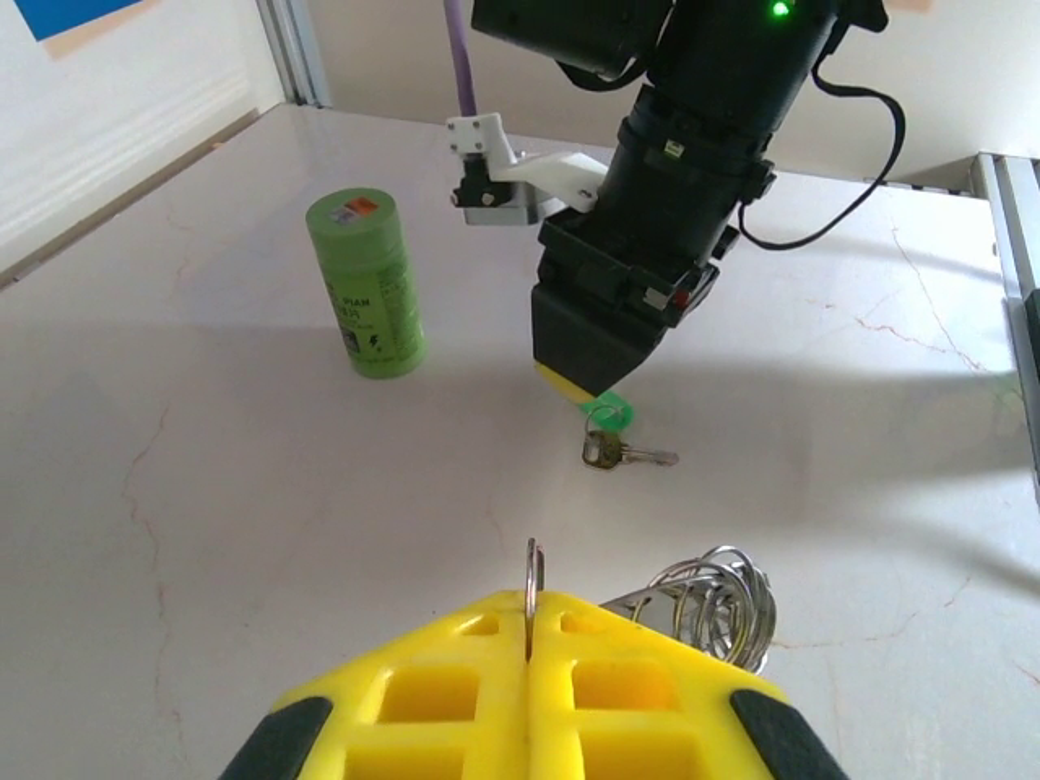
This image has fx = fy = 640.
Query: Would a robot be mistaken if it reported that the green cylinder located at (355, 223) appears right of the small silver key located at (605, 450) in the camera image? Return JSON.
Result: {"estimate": "yes"}
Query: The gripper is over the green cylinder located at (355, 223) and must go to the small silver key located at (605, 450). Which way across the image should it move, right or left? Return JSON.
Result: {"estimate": "right"}
